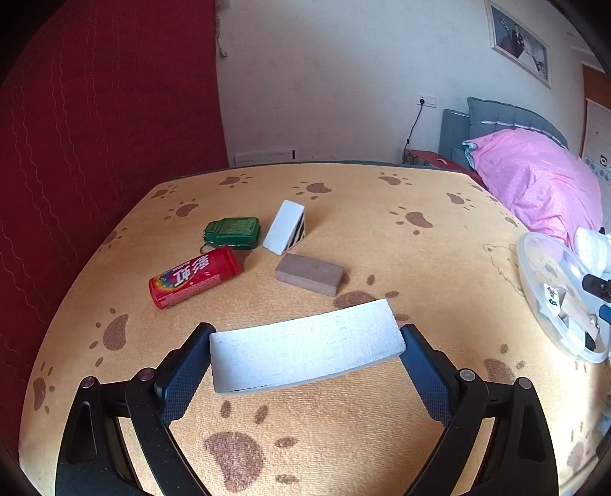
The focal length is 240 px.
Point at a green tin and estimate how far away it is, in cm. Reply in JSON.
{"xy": [233, 232], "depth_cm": 25.3}
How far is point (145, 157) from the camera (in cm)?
46.0
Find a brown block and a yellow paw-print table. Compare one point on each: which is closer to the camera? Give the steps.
Brown block: pixel (309, 274), depth: about 21.0 cm
Yellow paw-print table: pixel (382, 228), depth: about 28.4 cm
Compare the depths: 21.0 < 28.4
Answer: brown block
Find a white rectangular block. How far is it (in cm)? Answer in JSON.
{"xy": [305, 347], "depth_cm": 9.8}
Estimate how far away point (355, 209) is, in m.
0.318
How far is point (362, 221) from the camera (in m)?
0.294
